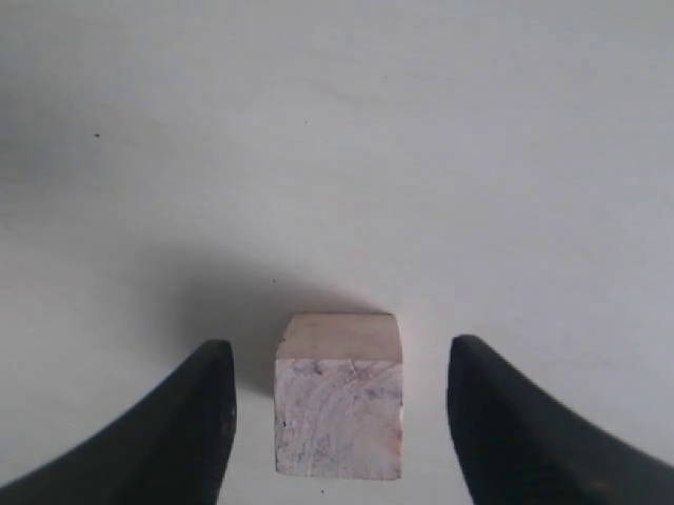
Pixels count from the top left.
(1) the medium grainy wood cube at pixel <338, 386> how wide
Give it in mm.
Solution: 38 mm.
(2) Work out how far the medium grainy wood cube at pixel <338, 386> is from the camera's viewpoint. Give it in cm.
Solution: 15.5 cm.
